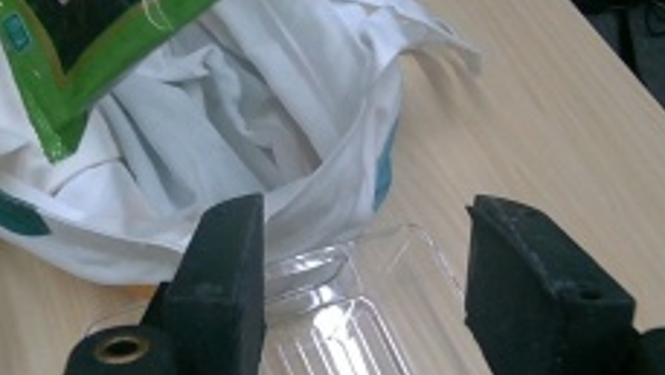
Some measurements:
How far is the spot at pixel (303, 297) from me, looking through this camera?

13.4 in

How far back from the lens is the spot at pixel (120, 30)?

7.4 in

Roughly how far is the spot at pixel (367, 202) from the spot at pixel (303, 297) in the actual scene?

3.1 in

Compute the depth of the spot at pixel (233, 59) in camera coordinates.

15.1 in

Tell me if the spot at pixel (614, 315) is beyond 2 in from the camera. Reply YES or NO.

YES

